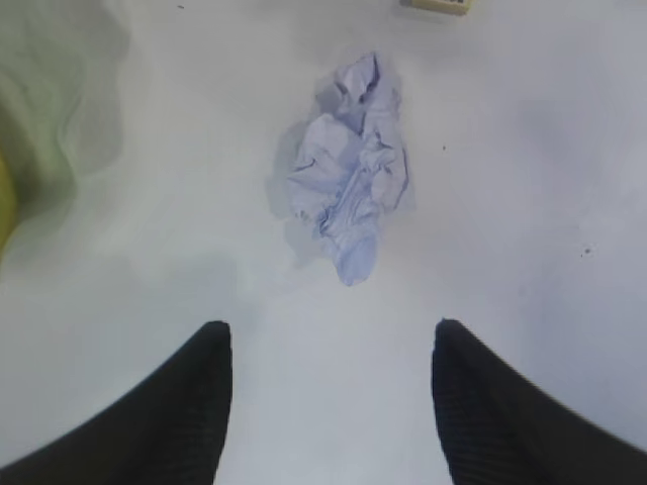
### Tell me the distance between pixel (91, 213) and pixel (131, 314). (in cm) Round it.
Approx. 7 cm

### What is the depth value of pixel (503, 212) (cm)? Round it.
Approx. 29 cm

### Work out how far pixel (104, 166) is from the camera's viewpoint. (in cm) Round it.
Approx. 31 cm

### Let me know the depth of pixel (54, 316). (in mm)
Approx. 319 mm

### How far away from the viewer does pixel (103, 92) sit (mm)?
Approx. 309 mm

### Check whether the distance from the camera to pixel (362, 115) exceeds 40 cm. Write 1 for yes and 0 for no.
0

